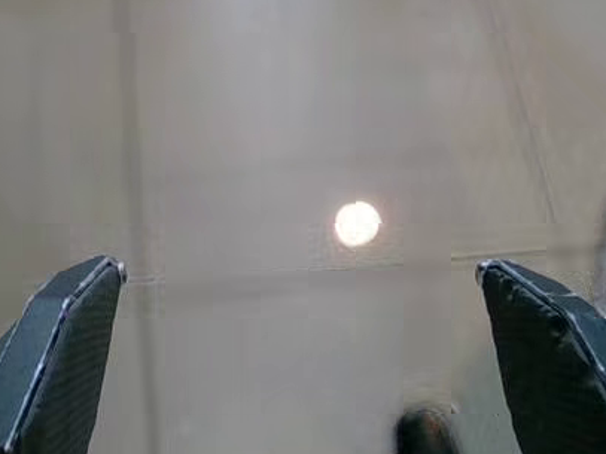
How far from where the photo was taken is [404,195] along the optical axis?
848 mm

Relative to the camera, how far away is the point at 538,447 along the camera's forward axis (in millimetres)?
93

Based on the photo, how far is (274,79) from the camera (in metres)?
0.863

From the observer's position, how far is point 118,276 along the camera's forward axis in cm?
10.5

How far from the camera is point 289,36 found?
0.880m

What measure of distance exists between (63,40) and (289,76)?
1.077 ft

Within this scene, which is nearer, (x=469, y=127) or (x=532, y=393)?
(x=532, y=393)

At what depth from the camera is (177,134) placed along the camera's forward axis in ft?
2.717

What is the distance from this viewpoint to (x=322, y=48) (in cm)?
88.2

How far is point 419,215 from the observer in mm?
845

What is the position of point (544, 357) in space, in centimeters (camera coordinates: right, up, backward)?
(3.5, -1.9, -9.0)

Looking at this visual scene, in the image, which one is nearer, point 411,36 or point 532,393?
point 532,393

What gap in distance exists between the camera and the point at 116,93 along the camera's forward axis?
2.718 feet

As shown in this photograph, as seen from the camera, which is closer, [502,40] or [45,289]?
[45,289]

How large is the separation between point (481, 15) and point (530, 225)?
329mm

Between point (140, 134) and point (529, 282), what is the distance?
30.70 inches

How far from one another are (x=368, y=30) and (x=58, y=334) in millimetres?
883

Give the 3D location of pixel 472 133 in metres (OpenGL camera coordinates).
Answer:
(0.242, 0.135, -0.878)

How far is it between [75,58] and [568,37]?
0.735m

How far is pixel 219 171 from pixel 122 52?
0.225 m

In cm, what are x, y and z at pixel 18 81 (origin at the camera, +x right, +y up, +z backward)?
(-39.9, 20.5, -81.9)
